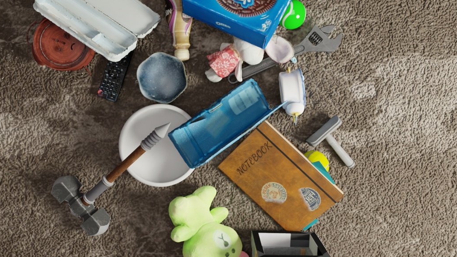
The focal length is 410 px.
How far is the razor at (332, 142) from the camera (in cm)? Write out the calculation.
Edge pixels: (321, 127), (354, 166)
Actual size across the line of sight ~ 11.6 cm
Size in pixels = sqrt((354 - 321)**2 + (166 - 127)**2) = 51 px
Distance from the camera = focal length * actual size / size in pixels = 410 * 11.6 / 51 = 93.3 cm
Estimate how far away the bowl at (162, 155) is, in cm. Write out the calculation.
Edge pixels: (156, 103), (156, 187)
Actual size across the line of sight ~ 18.3 cm
Size in pixels = 187 - 103 = 84 px
Distance from the camera = focal length * actual size / size in pixels = 410 * 18.3 / 84 = 89.3 cm
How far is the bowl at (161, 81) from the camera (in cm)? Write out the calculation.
Edge pixels: (161, 52), (161, 103)
Actual size across the line of sight ~ 11.3 cm
Size in pixels = 103 - 52 = 51 px
Distance from the camera = focal length * actual size / size in pixels = 410 * 11.3 / 51 = 90.8 cm
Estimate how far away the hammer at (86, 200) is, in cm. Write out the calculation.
Edge pixels: (51, 190), (167, 130)
Actual size across the line of sight ~ 27.0 cm
Size in pixels = sqrt((167 - 51)**2 + (190 - 130)**2) = 131 px
Distance from the camera = focal length * actual size / size in pixels = 410 * 27.0 / 131 = 84.5 cm
